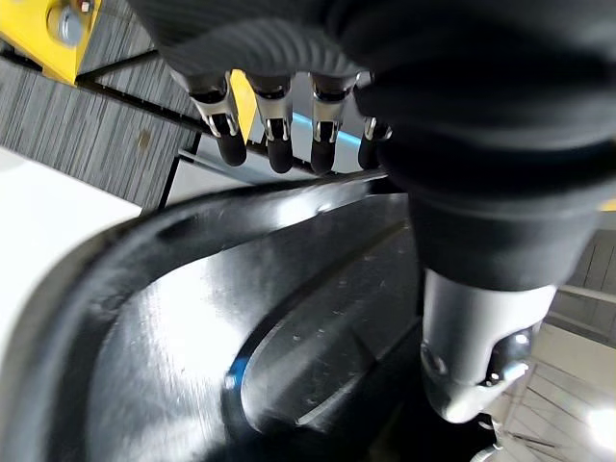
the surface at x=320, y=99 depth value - 126 millimetres
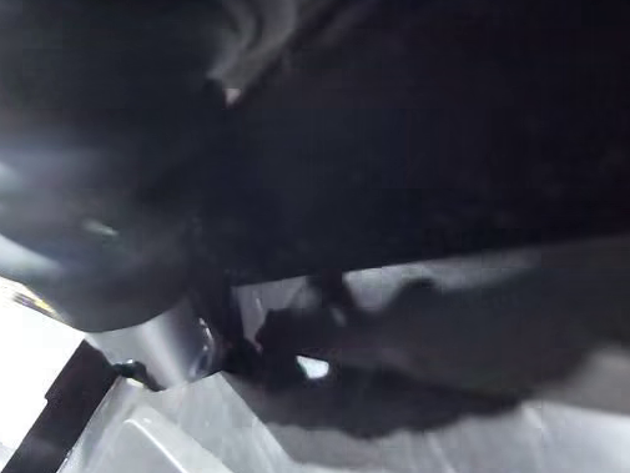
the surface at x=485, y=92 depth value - 68 millimetres
